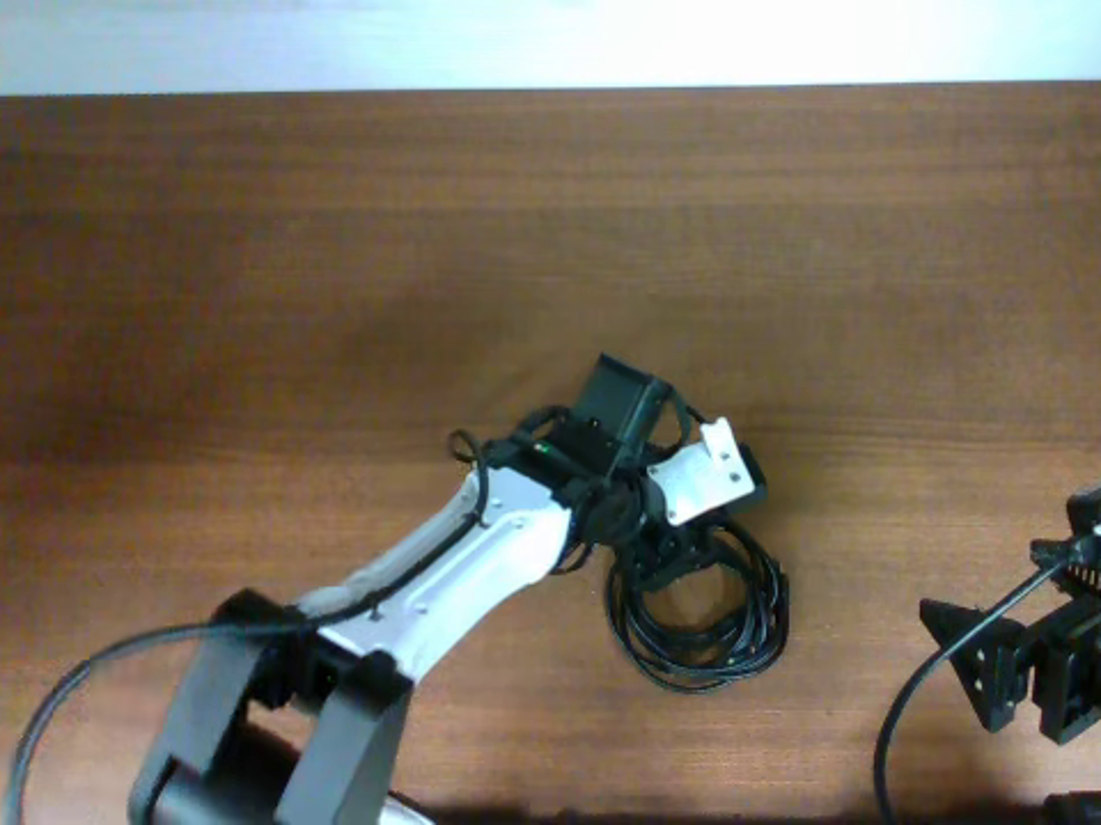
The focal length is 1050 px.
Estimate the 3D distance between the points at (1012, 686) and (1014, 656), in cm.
2.0
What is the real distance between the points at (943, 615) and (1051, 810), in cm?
22.5
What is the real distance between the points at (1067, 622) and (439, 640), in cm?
32.1
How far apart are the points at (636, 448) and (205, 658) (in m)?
0.326
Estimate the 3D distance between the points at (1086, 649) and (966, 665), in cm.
7.4
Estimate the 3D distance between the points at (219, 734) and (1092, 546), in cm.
48.0
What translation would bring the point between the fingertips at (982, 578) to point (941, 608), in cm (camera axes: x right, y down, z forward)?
-3.6, 1.0, -4.3
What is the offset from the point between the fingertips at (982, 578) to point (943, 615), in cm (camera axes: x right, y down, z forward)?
-3.5, 1.4, -4.4
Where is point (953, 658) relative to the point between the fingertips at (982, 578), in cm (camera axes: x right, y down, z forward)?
-2.9, 3.9, -4.2
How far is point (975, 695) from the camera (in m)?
0.576
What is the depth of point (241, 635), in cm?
44.6
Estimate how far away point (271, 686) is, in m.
0.481
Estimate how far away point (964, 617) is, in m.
0.575
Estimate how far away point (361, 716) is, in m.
0.432
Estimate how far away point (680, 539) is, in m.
0.766
